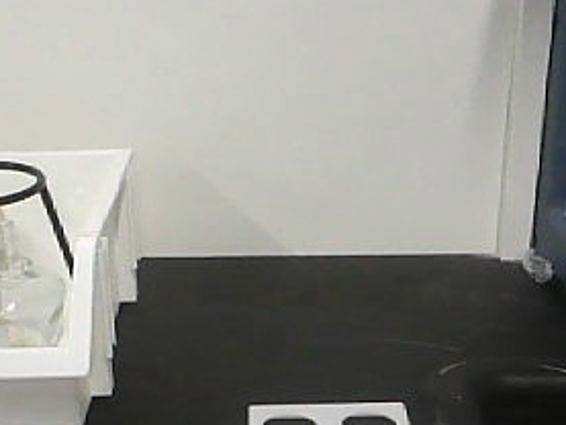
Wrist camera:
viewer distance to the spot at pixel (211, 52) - 781 millimetres
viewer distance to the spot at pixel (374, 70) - 784 millimetres
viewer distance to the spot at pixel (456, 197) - 820 millimetres
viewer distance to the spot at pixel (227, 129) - 802 millimetres
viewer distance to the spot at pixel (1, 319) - 639 millimetres
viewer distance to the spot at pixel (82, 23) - 774 millimetres
